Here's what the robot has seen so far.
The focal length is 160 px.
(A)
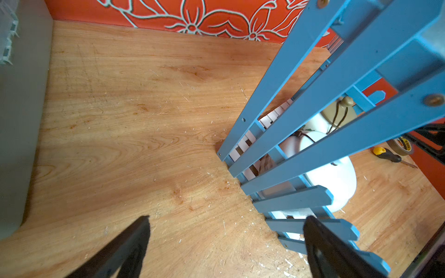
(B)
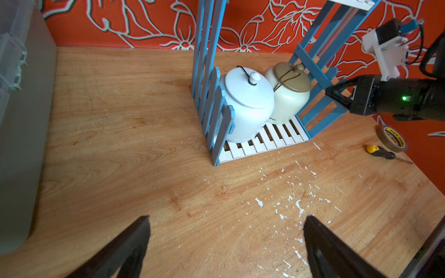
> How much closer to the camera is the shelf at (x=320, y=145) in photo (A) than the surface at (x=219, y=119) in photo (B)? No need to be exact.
128 mm
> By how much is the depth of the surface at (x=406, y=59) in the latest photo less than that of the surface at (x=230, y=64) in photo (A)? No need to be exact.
211 mm
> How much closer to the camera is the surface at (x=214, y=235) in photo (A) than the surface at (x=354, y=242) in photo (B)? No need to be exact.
75 mm
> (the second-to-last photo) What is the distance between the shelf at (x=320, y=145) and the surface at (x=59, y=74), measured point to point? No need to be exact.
445 mm
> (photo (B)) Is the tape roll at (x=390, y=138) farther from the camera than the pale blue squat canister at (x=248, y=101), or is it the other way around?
The tape roll
